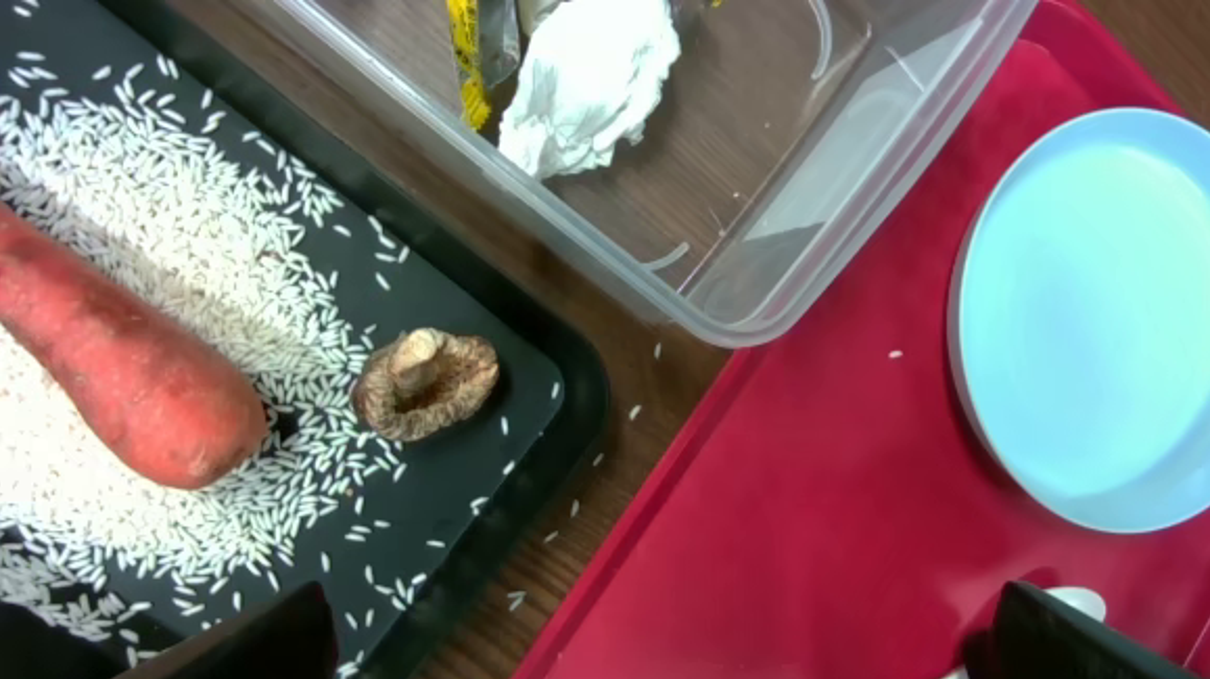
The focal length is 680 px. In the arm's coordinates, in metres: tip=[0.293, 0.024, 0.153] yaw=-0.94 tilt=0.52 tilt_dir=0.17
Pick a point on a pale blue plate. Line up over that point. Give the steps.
Pale blue plate: at (1123, 326)
Where the gripper would land: (559, 471)
Gap right in the picture ≈ 0.261 m
Gap up in the picture ≈ 0.062 m
Picture right, in the arm's axes = (cos(yaw), sin(yaw)) = (cos(-0.94), sin(-0.94)) = (0.590, -0.808)
Picture up, in the arm's axes = (-sin(yaw), cos(yaw)) = (0.808, 0.590)
Move = gap right · picture right + gap up · picture up = 0.261 · (0.590, -0.808) + 0.062 · (0.808, 0.590) = (0.204, -0.174) m
Target = tip + move = (0.293, 0.024) + (0.204, -0.174) = (0.497, -0.150) m
Length of the move = √(0.204² + (-0.174)²) = 0.268 m
Lined up to begin with (within 0.02 m)? 0.268 ≥ 0.02, so no
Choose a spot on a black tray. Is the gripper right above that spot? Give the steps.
Black tray: at (454, 295)
Where the gripper would land: (559, 471)
Gap right in the picture ≈ -0.038 m
Gap up in the picture ≈ 0.063 m
Picture right, in the arm's axes = (cos(yaw), sin(yaw)) = (cos(-0.94), sin(-0.94)) = (0.590, -0.808)
Picture up, in the arm's axes = (-sin(yaw), cos(yaw)) = (0.808, 0.590)
Move = gap right · picture right + gap up · picture up = -0.038 · (0.590, -0.808) + 0.063 · (0.808, 0.590) = (0.028, 0.068) m
Target = tip + move = (0.293, 0.024) + (0.028, 0.068) = (0.321, 0.092) m
Length of the move = √(0.028² + 0.068²) = 0.074 m
Lined up (within 0.02 m)? 0.074 ≥ 0.02, so no
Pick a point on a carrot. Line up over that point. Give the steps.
Carrot: at (168, 404)
Where the gripper would land: (559, 471)
Gap right in the picture ≈ -0.112 m
Gap up in the picture ≈ 0.025 m
Picture right, in the arm's axes = (cos(yaw), sin(yaw)) = (cos(-0.94), sin(-0.94)) = (0.590, -0.808)
Picture up, in the arm's axes = (-sin(yaw), cos(yaw)) = (0.808, 0.590)
Move = gap right · picture right + gap up · picture up = -0.112 · (0.590, -0.808) + 0.025 · (0.808, 0.590) = (-0.046, 0.105) m
Target = tip + move = (0.293, 0.024) + (-0.046, 0.105) = (0.247, 0.129) m
Length of the move = √((-0.046)² + 0.105²) = 0.115 m
Lined up to begin with (within 0.02 m)? 0.115 ≥ 0.02, so no
